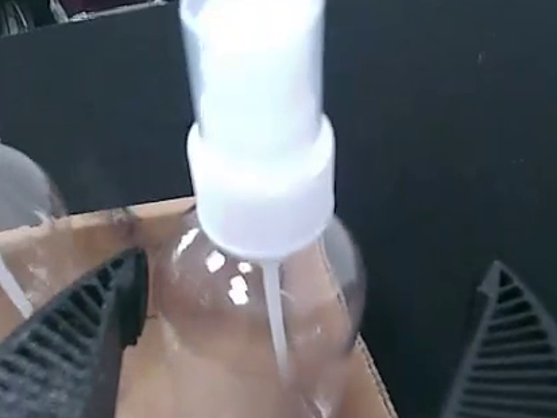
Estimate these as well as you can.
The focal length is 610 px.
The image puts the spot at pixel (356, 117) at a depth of 27.9 cm.
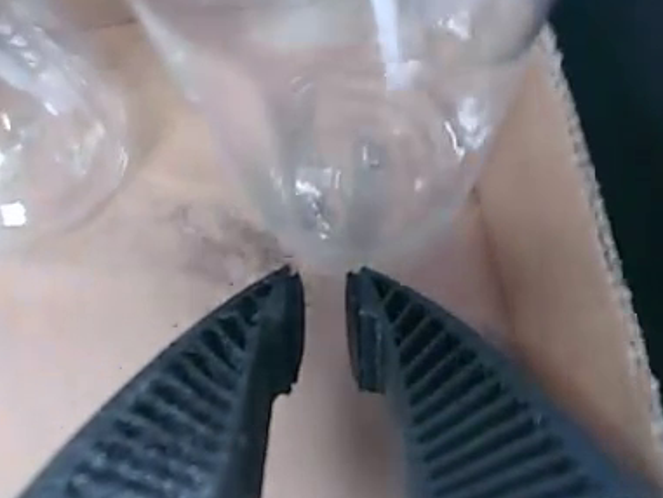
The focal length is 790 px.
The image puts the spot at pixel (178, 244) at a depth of 14.3 cm.
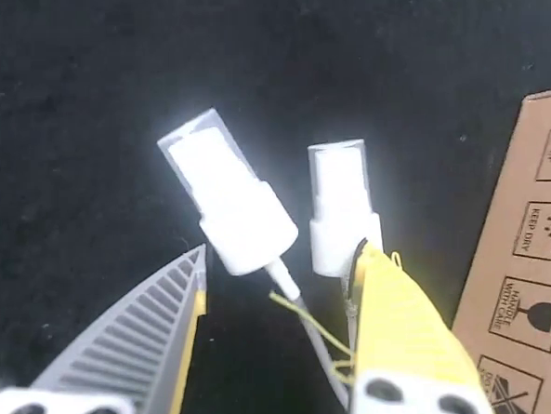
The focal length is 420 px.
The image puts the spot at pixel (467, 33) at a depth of 16.0 cm.
